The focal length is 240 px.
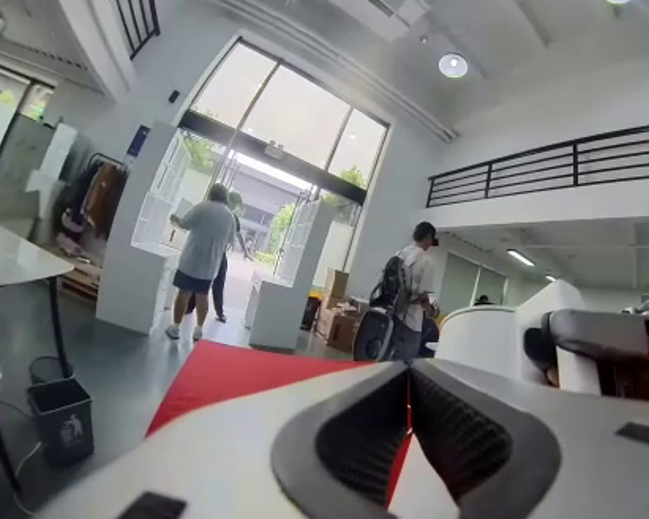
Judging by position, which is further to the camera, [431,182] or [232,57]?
[431,182]

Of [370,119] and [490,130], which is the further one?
[370,119]

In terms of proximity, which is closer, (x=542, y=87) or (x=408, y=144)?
(x=542, y=87)

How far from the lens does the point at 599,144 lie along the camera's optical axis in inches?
64.81

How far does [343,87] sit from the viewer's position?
417.4 cm

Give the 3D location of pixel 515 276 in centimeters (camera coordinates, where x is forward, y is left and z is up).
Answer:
(619.0, -620.5, -68.3)

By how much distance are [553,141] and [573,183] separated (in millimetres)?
945

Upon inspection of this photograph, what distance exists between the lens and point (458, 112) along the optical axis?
4.509 metres

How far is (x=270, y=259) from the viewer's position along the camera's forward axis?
15.201 ft

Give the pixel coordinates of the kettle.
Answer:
[496, 339]

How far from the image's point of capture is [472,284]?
19.419ft

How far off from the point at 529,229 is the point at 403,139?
328.7 cm

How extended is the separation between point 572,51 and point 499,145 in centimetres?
257.1

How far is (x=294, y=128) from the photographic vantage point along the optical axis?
4323mm

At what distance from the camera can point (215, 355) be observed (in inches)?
30.43

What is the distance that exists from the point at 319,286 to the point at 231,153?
2.874 meters

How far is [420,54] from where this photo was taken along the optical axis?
3.706 metres

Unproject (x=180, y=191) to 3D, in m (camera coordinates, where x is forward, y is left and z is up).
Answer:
(3.859, 2.433, 1.068)
